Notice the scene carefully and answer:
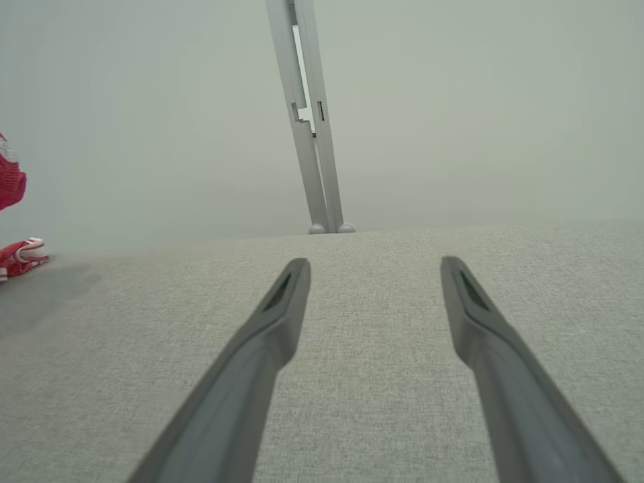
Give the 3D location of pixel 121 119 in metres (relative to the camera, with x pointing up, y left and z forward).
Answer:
(0.257, 0.420, 0.741)

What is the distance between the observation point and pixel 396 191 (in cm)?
68.6

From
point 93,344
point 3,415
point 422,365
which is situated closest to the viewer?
point 422,365

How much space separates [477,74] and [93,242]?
987mm

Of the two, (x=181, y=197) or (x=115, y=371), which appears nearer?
(x=115, y=371)

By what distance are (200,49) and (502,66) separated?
0.55 m

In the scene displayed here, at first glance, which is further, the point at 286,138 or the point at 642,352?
the point at 286,138

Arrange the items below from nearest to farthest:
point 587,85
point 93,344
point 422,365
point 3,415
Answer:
point 422,365 < point 3,415 < point 93,344 < point 587,85

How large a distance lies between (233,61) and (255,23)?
80 mm

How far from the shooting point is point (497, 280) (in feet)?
0.95

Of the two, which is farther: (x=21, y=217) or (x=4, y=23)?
(x=21, y=217)

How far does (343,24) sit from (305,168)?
10.82 inches

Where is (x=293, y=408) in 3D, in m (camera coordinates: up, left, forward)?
(-0.107, 0.018, 0.215)

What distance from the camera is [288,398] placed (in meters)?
0.22

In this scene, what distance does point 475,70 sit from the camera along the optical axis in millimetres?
546

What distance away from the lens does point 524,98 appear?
0.55 meters

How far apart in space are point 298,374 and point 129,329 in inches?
6.87

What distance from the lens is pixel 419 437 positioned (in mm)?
183

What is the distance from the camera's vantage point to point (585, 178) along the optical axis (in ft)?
1.93

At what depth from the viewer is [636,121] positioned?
52.3 centimetres

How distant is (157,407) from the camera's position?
23.4 centimetres

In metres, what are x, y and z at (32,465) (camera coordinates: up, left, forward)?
(-0.139, 0.179, 0.216)

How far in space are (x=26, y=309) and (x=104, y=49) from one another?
1.787 ft
